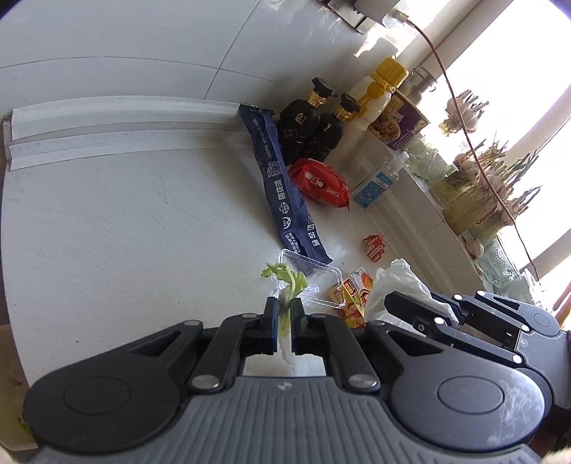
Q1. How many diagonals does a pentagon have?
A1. A pentagon has five diagonals.

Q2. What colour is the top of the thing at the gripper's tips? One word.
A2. Green

Q3. How far does the spot located at (352, 294) lie from the point of view of this shot, in cm? Round it.
A3. The distance between the camera and the spot located at (352, 294) comes out to 30 cm.

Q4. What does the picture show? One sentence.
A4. A black robotic gripper reaches over a white counter with wrappers, packets and bottles, next to a bright window with plants on the sill.

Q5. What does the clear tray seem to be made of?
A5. Transparent plastic

Q6. Length of the straight line joining the small red wrapper located at (374, 246) and the spot located at (352, 294), in cm? Round it.
A6. The distance from the small red wrapper located at (374, 246) to the spot located at (352, 294) is 14 cm.

